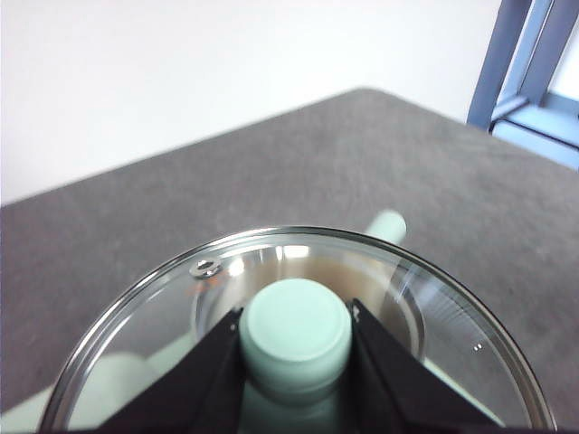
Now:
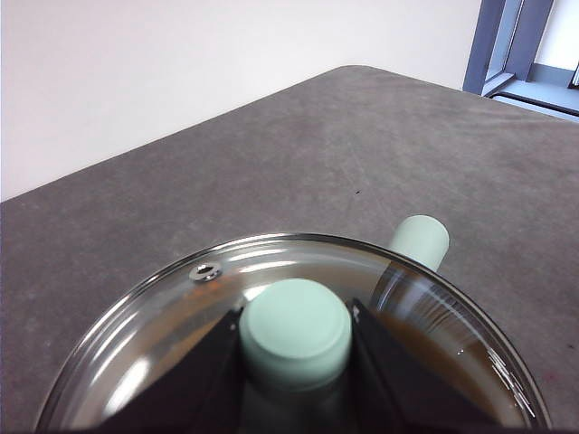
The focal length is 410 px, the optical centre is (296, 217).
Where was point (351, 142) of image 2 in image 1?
[357, 155]
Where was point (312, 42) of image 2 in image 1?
[335, 67]
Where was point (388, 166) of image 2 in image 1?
[384, 177]
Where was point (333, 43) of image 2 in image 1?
[352, 69]
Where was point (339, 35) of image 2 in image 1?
[358, 62]
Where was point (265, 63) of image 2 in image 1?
[294, 83]
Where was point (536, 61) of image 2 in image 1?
[548, 89]
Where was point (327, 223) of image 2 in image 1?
[331, 216]
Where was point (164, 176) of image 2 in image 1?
[209, 168]
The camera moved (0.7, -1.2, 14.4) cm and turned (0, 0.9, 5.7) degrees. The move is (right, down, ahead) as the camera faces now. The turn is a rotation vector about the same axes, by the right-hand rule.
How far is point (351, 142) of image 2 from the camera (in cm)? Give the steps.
Same point in image 1: (357, 155)
Lens distortion: small
With the camera's turn undone = (357, 155) rotated by (0, -0.9, -5.7) degrees = (344, 150)
Disparity in y = 150 − 142 = 8 px, too small to triangulate
Depth by eye ≈ 58.4 cm
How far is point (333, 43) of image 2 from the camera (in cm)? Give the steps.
Same point in image 1: (352, 69)
Lens distortion: small
With the camera's turn undone = (352, 69) rotated by (0, -0.9, -5.7) degrees = (331, 65)
Disparity in y = 65 − 43 = 22 px
Pixels from centre = 65 − 217 = -152 px
Depth = (focal length × move down − pixels from centre × move ahead) / disparity = (410 × (-1.2) − (-152) × 14.4) / 22 = (-492 − (-2188.8)) / 22 = 1696.8 / 22 = 77.1 cm
